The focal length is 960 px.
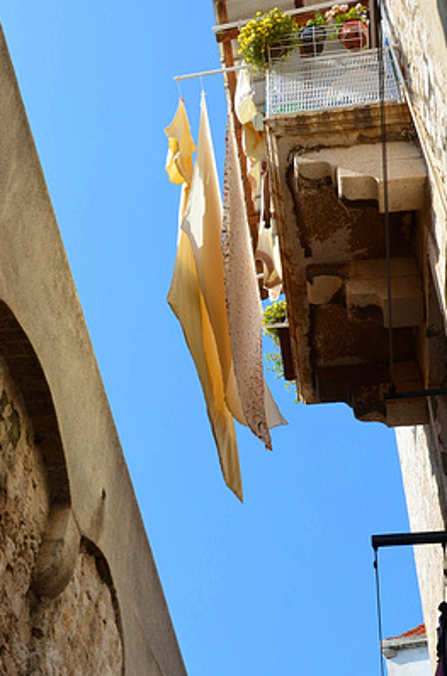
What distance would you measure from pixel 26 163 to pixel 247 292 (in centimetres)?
434

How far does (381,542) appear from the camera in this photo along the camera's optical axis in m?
4.90

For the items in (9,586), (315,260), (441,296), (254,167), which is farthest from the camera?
(254,167)

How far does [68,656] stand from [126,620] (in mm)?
1024

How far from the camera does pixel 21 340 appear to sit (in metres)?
4.10

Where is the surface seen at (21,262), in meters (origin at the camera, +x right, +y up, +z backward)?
(-0.87, 0.32, -4.12)

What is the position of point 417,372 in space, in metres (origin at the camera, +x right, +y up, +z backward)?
(1.66, -0.30, -8.21)

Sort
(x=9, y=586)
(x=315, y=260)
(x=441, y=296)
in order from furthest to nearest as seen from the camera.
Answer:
(x=315, y=260), (x=441, y=296), (x=9, y=586)

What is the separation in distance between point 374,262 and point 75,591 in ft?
12.7

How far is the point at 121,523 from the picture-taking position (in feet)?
18.3

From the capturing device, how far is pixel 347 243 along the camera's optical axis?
7.43m

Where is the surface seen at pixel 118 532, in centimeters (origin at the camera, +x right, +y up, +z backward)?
(-61, -113, -548)

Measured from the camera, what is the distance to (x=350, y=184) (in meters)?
6.78

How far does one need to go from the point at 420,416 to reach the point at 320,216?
2.36 metres

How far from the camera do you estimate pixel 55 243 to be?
462 cm

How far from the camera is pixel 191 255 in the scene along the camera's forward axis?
777cm

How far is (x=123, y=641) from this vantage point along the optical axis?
217 inches

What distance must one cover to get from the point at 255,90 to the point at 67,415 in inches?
235

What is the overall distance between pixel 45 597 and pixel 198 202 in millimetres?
4669

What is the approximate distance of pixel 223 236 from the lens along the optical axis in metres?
8.49

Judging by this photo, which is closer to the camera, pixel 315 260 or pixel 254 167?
pixel 315 260

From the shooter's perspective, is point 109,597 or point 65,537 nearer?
point 65,537
